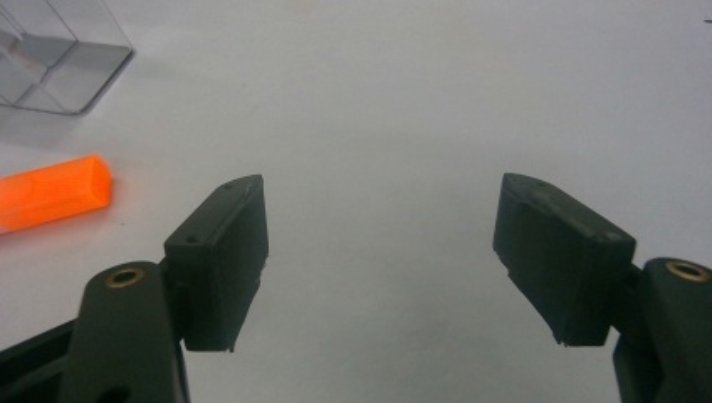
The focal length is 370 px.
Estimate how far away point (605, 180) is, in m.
0.15
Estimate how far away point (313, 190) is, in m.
0.16
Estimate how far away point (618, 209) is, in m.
0.15
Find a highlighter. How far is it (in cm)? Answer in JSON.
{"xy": [52, 198], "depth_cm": 14.8}
